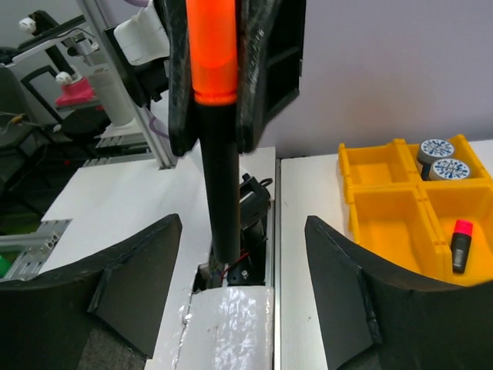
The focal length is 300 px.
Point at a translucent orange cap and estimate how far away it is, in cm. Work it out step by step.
Location: (211, 17)
Edge pixels: (190, 53), (236, 50)
Size in pixels = √((236 − 190)² + (53 − 50)²) = 46 px
Real size ≈ 1.5 cm
Depth = focal length × real size ÷ size in pixels = 300 × 1.5 ÷ 46 = 9.8 cm
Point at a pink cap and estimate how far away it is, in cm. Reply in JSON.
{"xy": [463, 227], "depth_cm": 52.0}
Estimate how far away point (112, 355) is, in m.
0.079
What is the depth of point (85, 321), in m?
0.065
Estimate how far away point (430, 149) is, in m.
0.598
